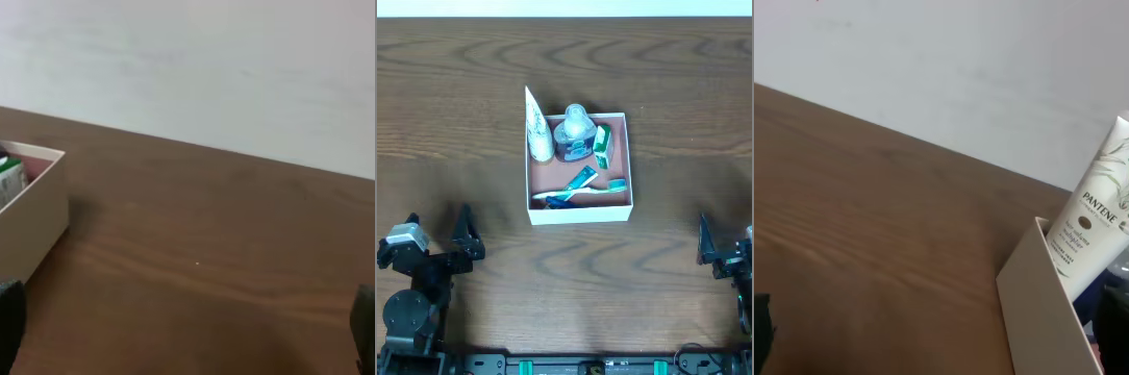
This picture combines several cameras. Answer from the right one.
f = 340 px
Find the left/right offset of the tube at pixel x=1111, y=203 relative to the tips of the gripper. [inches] About 5.5 in right.
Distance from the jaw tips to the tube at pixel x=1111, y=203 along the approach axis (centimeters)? 15.2 cm or so.
